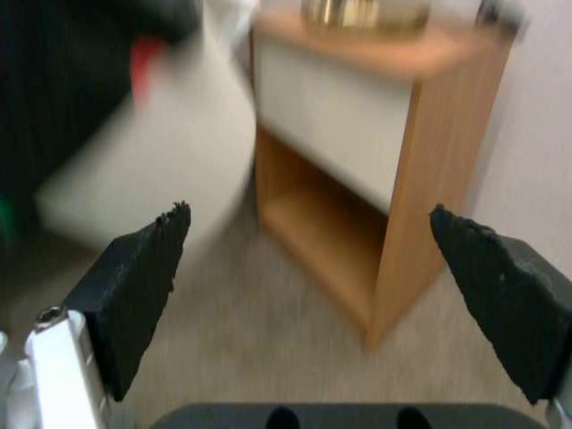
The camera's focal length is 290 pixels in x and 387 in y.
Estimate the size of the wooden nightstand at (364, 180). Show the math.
True size ≈ 48.0 cm
Opposite edges: (256, 171), (465, 190)
Size in the image = √((465 − 256)² + (190 − 171)²) = 210 px
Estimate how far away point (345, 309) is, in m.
0.65
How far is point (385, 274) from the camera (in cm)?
51.4
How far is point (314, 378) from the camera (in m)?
0.60
